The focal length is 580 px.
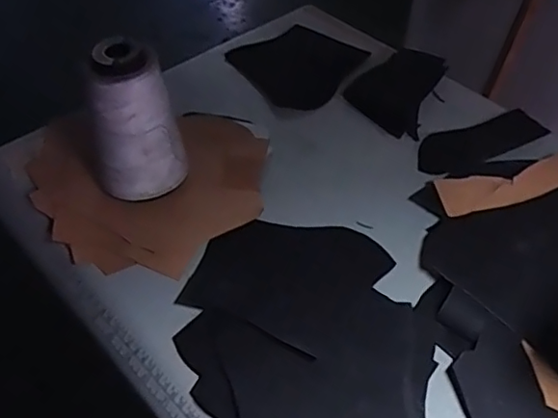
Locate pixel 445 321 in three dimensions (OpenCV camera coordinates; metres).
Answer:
(0.133, 0.089, 0.465)

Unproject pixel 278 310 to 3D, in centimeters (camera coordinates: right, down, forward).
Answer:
(-0.1, 8.2, 46.7)

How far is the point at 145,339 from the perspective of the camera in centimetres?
46.8

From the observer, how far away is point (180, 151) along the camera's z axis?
1.780 ft

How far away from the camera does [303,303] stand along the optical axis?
47.4 cm

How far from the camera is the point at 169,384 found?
17.45 inches

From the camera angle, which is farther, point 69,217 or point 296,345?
point 69,217

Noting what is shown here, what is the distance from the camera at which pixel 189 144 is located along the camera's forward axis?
0.601 metres

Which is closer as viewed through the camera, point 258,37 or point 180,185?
point 180,185

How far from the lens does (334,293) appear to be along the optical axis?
1.582ft

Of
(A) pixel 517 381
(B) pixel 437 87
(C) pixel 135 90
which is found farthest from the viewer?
(B) pixel 437 87

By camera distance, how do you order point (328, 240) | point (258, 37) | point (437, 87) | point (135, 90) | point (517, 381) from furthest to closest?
point (258, 37) > point (437, 87) > point (328, 240) > point (135, 90) > point (517, 381)

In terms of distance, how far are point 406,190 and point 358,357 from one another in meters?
0.208

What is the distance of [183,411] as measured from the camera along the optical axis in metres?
0.431

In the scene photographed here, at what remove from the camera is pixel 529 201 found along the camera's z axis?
0.530 meters

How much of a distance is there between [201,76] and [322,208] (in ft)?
0.856

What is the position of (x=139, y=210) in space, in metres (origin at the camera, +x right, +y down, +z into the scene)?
(-0.131, 0.001, 0.540)

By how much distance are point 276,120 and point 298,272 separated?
8.40 inches

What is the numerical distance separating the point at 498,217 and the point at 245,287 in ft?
0.761

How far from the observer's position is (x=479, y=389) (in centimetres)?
42.3

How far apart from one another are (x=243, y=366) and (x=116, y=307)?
0.128m

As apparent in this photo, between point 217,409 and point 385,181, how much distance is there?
286 millimetres

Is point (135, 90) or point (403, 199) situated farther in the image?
point (403, 199)
